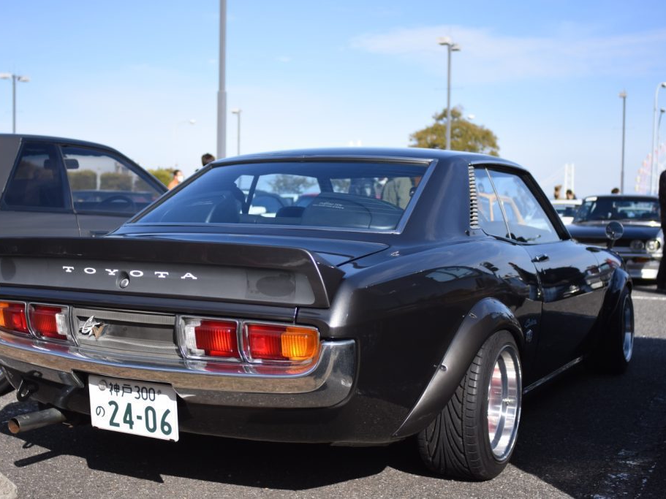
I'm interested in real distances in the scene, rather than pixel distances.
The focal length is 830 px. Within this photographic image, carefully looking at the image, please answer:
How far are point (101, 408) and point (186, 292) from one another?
563 mm

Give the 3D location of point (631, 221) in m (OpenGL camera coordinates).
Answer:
(4.48, 0.43, -12.52)

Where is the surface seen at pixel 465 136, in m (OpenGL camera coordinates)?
(7.73, 6.62, -48.58)

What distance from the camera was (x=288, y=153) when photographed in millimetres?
4098

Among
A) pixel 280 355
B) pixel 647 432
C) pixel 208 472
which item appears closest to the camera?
pixel 280 355

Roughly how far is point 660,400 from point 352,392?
9.41 feet

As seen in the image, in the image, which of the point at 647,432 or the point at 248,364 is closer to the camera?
the point at 248,364

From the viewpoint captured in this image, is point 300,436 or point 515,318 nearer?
point 300,436

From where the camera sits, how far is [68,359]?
2.92 m

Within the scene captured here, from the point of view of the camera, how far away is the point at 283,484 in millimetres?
3245

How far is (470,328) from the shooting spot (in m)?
3.08

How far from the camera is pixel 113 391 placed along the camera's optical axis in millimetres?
2870

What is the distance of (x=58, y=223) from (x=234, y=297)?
274 cm

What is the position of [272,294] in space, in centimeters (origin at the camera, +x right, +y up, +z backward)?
(-19, -14, -263)

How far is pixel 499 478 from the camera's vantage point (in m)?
3.38

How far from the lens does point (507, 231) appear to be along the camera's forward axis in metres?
4.00

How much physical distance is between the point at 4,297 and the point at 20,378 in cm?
32

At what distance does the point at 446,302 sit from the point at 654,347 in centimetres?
418

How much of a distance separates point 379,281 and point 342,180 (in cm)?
103

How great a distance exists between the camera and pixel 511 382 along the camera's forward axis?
11.6ft

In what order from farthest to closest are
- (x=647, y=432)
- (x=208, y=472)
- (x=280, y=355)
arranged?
(x=647, y=432)
(x=208, y=472)
(x=280, y=355)

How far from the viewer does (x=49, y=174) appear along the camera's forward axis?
5216 millimetres

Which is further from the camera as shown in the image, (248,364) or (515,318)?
(515,318)
